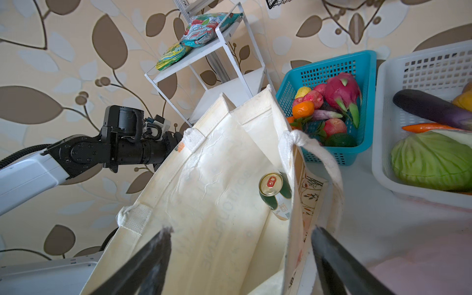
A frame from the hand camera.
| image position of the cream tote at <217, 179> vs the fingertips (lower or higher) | higher |
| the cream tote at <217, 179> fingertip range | 26.2 centimeters |
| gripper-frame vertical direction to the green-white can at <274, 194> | down |
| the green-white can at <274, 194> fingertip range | 24.7 centimeters |
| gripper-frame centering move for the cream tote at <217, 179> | 4.9 centimeters left; 13.3 centimeters down |
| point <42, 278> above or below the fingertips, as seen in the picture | below |
